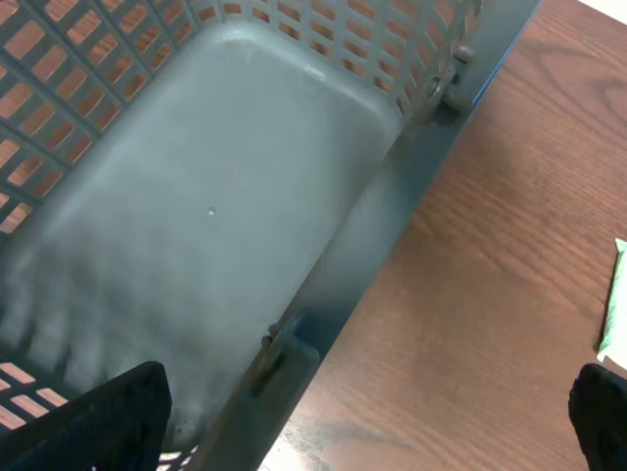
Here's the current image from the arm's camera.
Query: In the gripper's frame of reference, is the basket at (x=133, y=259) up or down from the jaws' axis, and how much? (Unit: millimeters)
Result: Down by 118 mm
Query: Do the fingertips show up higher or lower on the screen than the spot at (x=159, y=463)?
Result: Higher
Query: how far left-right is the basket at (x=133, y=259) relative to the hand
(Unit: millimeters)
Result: Left by 214 mm
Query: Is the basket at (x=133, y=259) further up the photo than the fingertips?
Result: Yes
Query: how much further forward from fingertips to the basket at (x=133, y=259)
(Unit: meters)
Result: About 0.267 m
